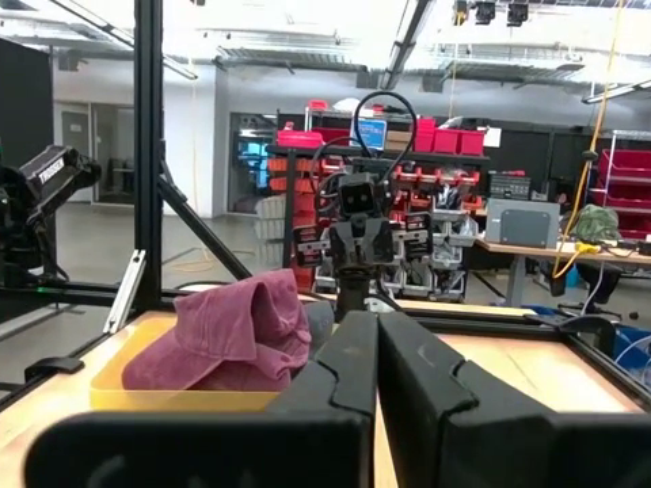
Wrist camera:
Work out how far the surface at (509, 241) is from the surface at (461, 269). I need it in m. Leave out the unit.

0.25

So how much further back is the surface at (467, 33) than the surface at (75, 396), then? I need it in m. Leave out the unit.

3.25

Kindly provide the distance between the surface at (293, 67) and the surface at (467, 33). I need it in m. Leave out the unit.

1.62

Is it the case that the surface at (461, 269) lies farther from the camera than the surface at (293, 67)?

no

the surface at (509, 241) further than 2.6 m from cam

no

